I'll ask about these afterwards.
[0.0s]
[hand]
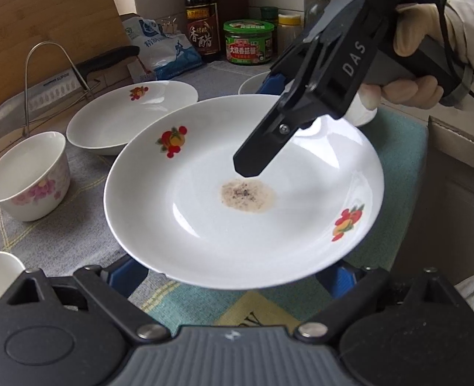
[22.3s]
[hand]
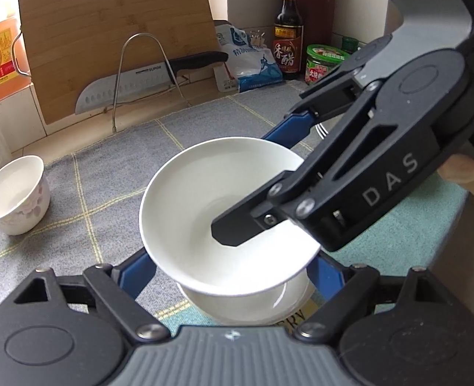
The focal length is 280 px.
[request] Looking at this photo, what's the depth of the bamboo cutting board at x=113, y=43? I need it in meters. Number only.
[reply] 0.375
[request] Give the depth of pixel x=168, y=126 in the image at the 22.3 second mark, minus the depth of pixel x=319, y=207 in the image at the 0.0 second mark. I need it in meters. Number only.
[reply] 0.261
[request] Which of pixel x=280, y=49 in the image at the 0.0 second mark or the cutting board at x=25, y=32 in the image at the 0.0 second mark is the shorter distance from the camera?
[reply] cutting board at x=25, y=32 in the image at the 0.0 second mark
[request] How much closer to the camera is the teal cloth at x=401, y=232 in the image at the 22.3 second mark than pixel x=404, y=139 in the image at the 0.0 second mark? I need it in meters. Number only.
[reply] 0.046
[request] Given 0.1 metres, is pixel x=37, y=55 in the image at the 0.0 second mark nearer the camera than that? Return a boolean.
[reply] false
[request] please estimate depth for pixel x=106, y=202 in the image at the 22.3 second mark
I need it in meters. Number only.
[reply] 0.303
